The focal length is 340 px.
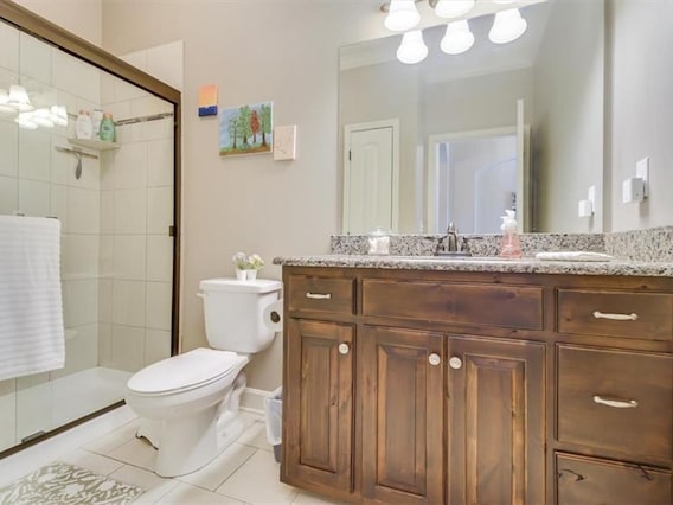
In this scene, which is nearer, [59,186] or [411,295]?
[411,295]

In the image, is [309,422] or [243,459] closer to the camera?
[309,422]

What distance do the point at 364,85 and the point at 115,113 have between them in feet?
5.22

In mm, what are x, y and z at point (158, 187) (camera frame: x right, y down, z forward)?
(-1123, -408, 2160)

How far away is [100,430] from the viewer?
5.63ft

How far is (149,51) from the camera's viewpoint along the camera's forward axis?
2.21m

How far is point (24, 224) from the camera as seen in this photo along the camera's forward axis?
162cm

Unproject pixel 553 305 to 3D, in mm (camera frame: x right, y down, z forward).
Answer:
(587, 142, 906)

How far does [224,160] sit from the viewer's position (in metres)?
2.00

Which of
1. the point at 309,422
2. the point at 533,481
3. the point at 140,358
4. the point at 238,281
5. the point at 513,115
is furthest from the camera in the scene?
the point at 140,358

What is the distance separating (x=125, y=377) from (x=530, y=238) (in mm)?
2427

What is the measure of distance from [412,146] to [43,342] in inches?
78.3

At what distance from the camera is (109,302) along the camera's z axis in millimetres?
2204

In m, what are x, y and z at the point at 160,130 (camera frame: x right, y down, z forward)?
(-1.10, -0.76, 2.14)

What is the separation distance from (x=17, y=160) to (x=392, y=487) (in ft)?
7.57

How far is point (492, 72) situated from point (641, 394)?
1332mm

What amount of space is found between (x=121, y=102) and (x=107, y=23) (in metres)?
0.75

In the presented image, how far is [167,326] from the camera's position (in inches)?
84.1

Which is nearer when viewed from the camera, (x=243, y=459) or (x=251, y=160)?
(x=243, y=459)

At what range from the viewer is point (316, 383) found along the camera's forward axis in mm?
1184

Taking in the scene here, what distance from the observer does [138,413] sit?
4.27 feet

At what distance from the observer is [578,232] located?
1.36 meters

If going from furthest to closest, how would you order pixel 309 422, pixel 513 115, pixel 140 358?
pixel 140 358 > pixel 513 115 > pixel 309 422
